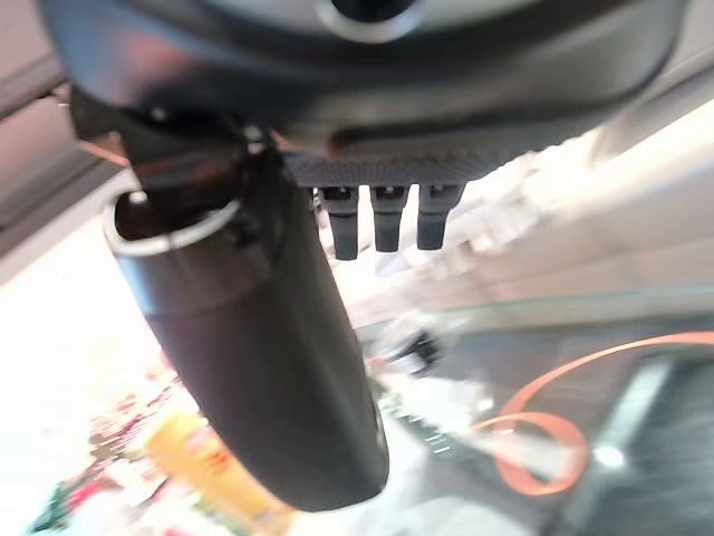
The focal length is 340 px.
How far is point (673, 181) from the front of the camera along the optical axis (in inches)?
16.08

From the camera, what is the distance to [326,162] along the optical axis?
0.200 feet

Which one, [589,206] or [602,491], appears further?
[589,206]

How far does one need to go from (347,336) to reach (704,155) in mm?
514

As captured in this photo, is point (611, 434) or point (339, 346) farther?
point (611, 434)

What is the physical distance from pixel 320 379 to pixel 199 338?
0.095 feet

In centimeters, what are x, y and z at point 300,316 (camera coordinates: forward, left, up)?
(6.9, 1.1, -0.8)

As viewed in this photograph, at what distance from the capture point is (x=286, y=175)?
6.0cm

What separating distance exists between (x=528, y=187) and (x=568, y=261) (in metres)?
0.140

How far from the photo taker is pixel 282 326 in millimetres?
66

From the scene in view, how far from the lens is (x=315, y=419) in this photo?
8.4 centimetres

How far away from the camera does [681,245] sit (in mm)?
449

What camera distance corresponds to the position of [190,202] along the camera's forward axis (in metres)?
0.056

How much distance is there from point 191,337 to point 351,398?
0.046 meters

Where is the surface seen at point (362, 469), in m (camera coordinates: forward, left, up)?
(0.103, -0.002, -0.058)

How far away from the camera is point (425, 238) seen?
0.151 metres

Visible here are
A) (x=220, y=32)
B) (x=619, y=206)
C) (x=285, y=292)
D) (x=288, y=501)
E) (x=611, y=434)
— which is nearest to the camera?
(x=220, y=32)

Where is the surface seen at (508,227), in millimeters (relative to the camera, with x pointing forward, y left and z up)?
(520, -236, 79)

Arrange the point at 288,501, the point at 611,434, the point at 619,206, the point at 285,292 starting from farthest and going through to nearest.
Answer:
the point at 619,206 > the point at 611,434 > the point at 288,501 > the point at 285,292

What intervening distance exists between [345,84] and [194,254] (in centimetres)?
3.4

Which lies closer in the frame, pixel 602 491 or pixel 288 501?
pixel 288 501

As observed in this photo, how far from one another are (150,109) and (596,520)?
0.898 feet

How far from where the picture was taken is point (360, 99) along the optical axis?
0.150ft
